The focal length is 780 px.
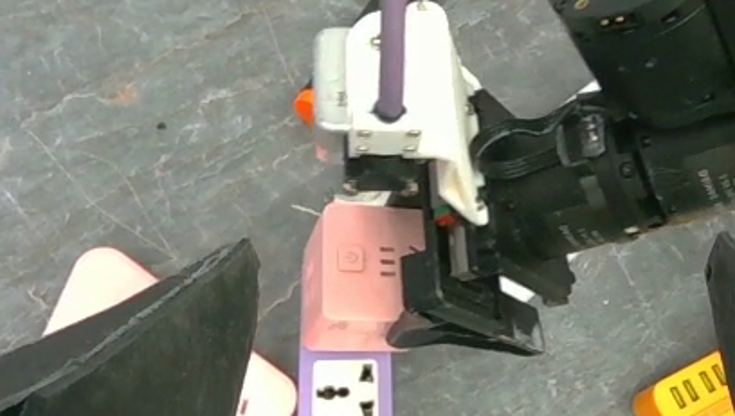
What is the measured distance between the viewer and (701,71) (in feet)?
0.728

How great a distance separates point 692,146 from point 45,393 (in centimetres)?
22.6

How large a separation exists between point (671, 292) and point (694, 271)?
2.5 cm

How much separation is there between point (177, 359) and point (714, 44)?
17.4cm

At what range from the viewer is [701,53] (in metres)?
0.216

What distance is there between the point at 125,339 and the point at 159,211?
40.3cm

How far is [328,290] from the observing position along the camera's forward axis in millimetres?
380

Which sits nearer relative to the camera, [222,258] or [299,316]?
[222,258]

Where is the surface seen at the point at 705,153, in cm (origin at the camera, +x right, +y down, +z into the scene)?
(11.7, -1.8, 25.5)

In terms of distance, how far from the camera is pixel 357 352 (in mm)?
430

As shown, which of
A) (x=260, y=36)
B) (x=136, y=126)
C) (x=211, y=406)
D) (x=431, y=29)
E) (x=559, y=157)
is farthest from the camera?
(x=260, y=36)

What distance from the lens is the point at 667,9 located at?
20.7cm

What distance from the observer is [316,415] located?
0.417 m

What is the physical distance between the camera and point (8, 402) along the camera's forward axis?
0.083 meters

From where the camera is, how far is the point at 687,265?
0.498m

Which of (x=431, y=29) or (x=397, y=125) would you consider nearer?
(x=397, y=125)

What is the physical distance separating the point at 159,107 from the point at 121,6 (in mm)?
87

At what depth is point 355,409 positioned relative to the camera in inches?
16.48

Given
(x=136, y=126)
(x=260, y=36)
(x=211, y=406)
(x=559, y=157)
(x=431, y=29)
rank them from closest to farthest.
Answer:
(x=211, y=406), (x=431, y=29), (x=559, y=157), (x=136, y=126), (x=260, y=36)

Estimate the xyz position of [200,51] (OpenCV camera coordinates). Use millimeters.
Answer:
(-110, -107, 546)

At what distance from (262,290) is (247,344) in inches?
13.05

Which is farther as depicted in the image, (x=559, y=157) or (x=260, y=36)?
(x=260, y=36)

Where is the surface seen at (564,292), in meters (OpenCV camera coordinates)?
(0.085, 0.036, 0.330)
